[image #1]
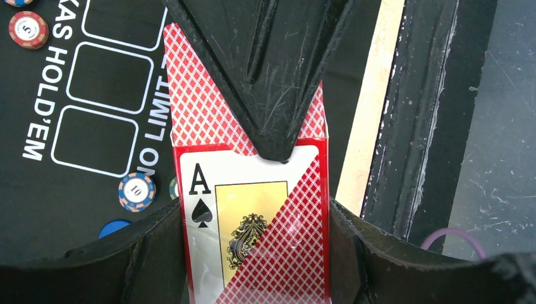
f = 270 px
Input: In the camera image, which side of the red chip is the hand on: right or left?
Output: Right.
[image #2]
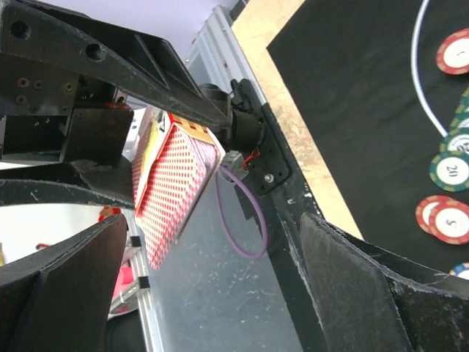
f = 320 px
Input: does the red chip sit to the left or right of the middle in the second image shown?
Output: Right.
